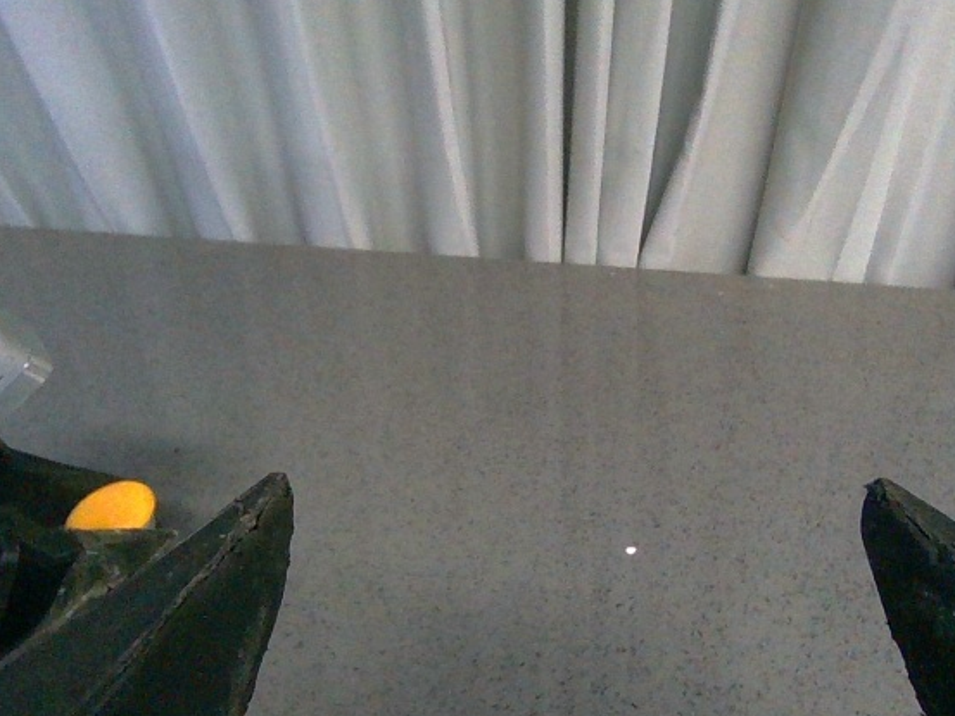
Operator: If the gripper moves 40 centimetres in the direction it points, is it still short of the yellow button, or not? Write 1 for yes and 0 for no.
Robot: 0
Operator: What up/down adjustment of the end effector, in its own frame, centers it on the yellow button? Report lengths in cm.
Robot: 16 centimetres down
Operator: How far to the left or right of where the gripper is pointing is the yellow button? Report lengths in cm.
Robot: 19 centimetres left
